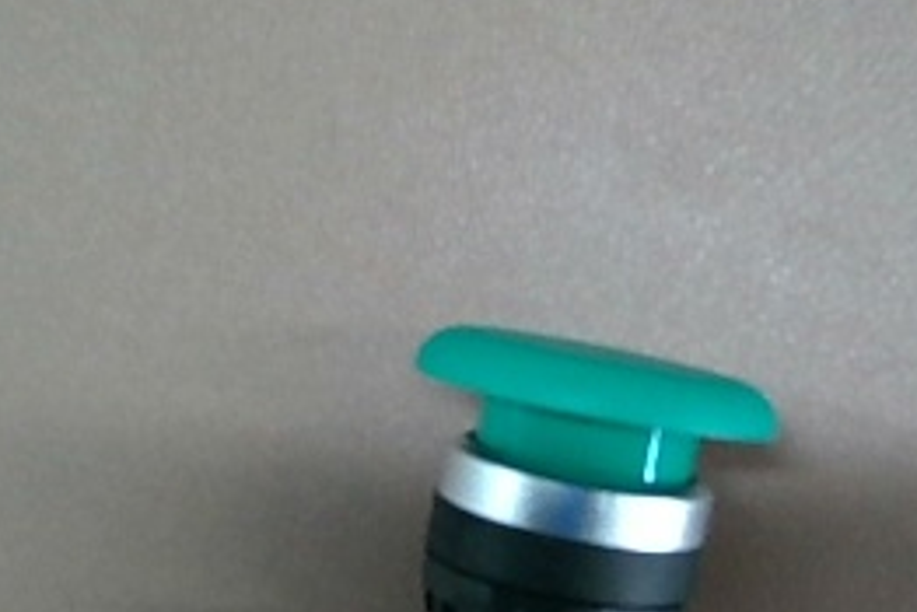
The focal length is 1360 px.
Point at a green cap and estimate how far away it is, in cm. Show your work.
Position in the image: (579, 414)
Opposite edges: (578, 484), (606, 347)
Apparent size = sqrt((606 - 578)^2 + (484 - 347)^2) = 140 px
Physical size ≈ 1.4 cm
Distance from the camera = focal length * physical size / apparent size = 1360 * 1.4 / 140 = 13.6 cm
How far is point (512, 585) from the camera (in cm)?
13.8
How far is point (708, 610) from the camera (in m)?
0.163
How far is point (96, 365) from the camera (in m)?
0.172
